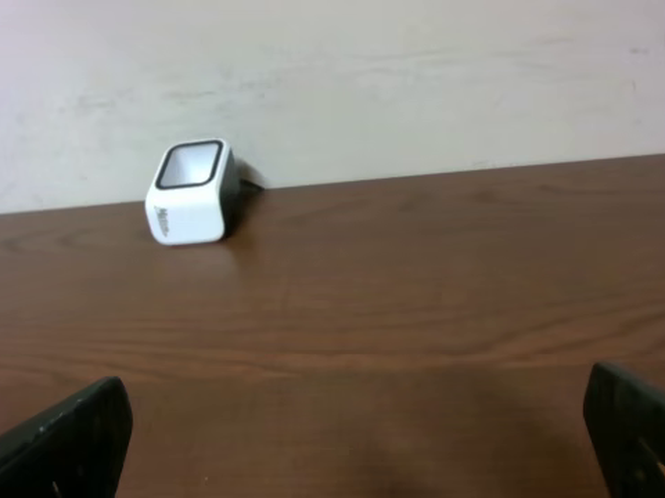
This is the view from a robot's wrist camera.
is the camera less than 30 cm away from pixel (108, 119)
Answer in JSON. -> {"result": false}
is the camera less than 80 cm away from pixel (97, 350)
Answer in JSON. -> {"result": true}
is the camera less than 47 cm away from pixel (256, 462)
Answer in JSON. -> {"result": true}
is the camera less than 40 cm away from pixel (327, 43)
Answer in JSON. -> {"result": false}
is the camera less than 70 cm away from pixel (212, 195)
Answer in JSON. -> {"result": true}
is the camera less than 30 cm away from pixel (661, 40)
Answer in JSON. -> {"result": false}
